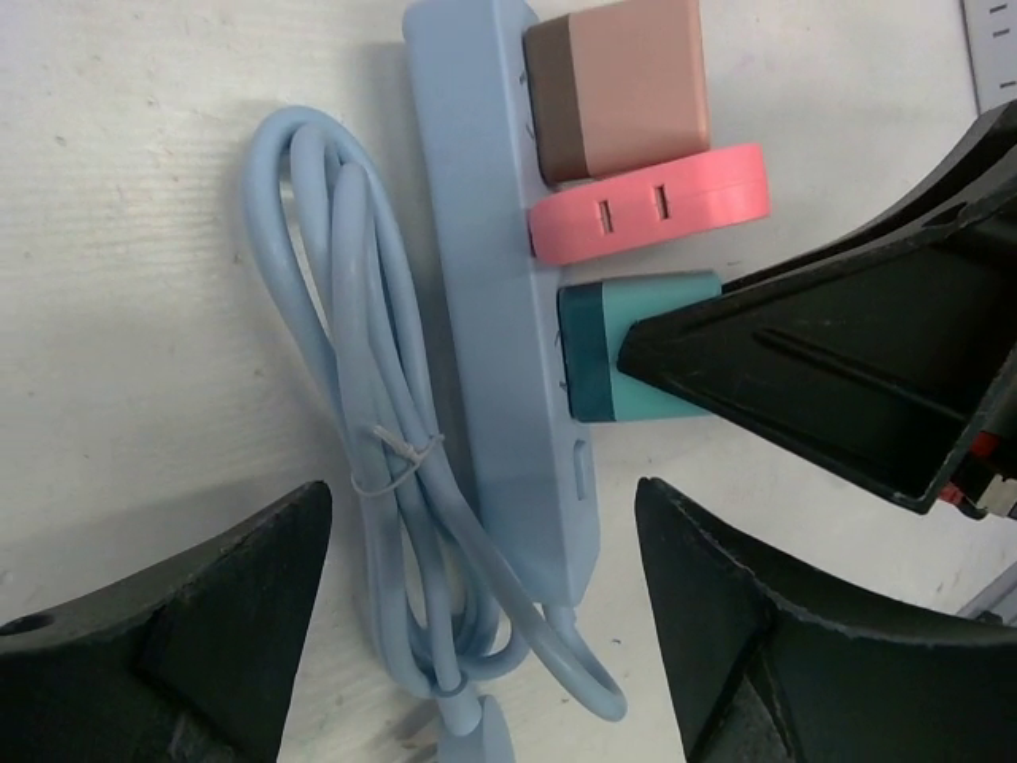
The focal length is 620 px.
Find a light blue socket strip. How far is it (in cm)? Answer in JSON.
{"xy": [464, 43], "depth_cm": 15.1}
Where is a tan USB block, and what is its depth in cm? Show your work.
Pixel: (615, 72)
Endpoints: (531, 100), (704, 77)
Apparent size = sqrt((704 - 531)**2 + (100 - 77)**2) = 175 px
Real size ~ 4.3 cm
Depth = focal length * real size / apparent size = 620 * 4.3 / 175 = 15.2 cm
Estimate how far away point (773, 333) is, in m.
0.15
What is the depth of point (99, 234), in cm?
14.7
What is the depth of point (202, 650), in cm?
8.5
